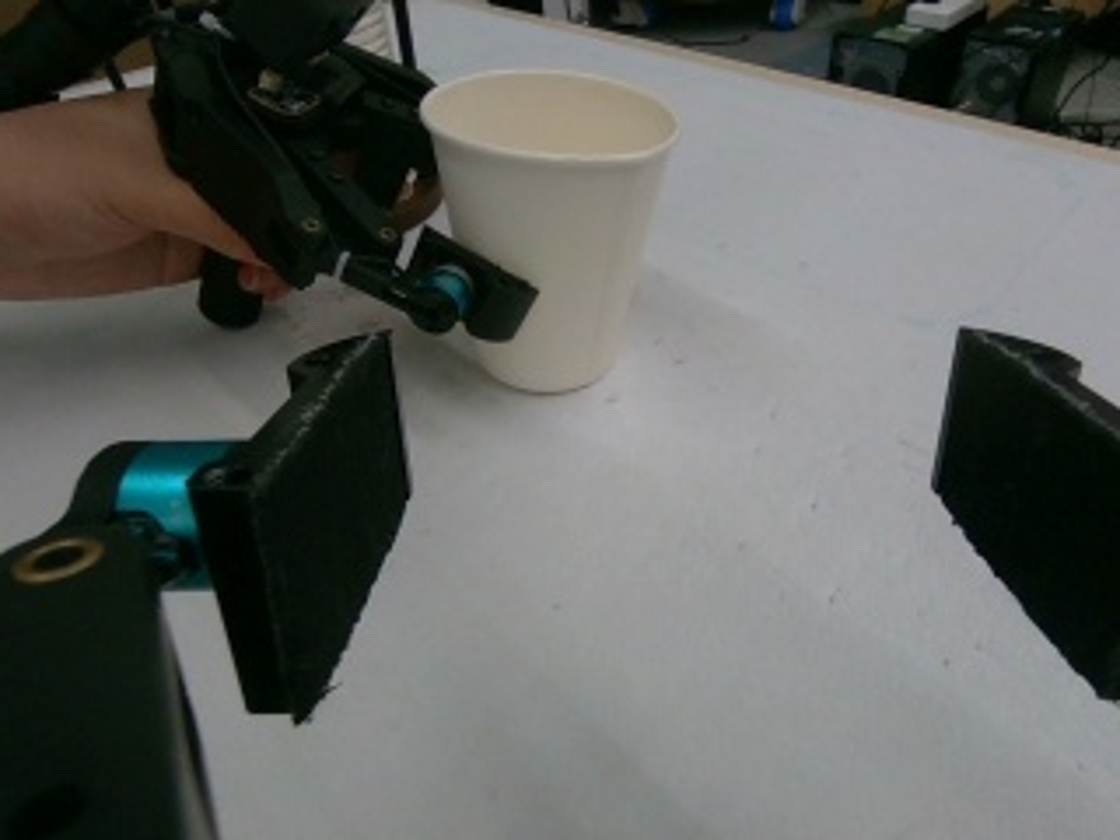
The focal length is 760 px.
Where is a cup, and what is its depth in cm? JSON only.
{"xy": [533, 222], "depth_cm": 22.3}
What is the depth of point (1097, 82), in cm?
192.9
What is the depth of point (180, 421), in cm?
26.9
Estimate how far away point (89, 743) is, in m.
0.05
